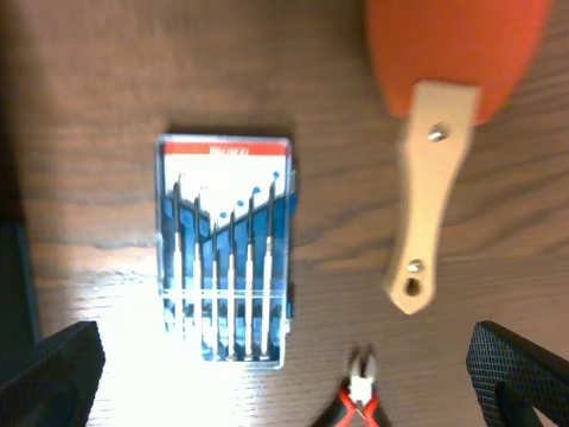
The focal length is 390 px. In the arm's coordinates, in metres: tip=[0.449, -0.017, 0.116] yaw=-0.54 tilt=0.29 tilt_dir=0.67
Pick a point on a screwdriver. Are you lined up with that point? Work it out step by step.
Screwdriver: pixel (231, 229)
Spot straight below the gripper: (259, 238)
Offset right in the image: about -0.016 m
Offset up in the image: about 0.005 m
Image right, in the arm's axes = (cos(yaw), sin(yaw)) = (cos(-0.54), sin(-0.54)) = (0.858, -0.514)
Image up, in the arm's axes = (-sin(yaw), cos(yaw)) = (0.514, 0.858)
Move = offset right * image right + offset up * image up = -0.016 * (0.858, -0.514) + 0.005 * (0.514, 0.858) = (-0.011, 0.013) m
New position = tip + move = (0.449, -0.017) + (-0.011, 0.013) = (0.438, -0.004) m
Distance to move = sqrt((-0.011)^2 + 0.013^2) = 0.017 m
Lined up (within 0.02 m)? 0.017 < 0.02, so yes
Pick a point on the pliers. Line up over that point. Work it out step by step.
Pliers: pixel (358, 397)
Spot straight below the gripper: (259, 238)
Offset right in the image: about 0.063 m
Offset up in the image: about -0.105 m
Image right, in the arm's axes = (cos(yaw), sin(yaw)) = (cos(-0.54), sin(-0.54)) = (0.858, -0.514)
Image up, in the arm's axes = (-sin(yaw), cos(yaw)) = (0.514, 0.858)
Move = offset right * image right + offset up * image up = 0.063 * (0.858, -0.514) + (-0.105) * (0.514, 0.858) = (0.000, -0.122) m
New position = tip + move = (0.449, -0.017) + (0.000, -0.122) = (0.449, -0.139) m
Distance to move = sqrt(0.000^2 + (-0.122)^2) = 0.122 m
Already lined up (within 0.02 m)? 0.122 >= 0.02, so no
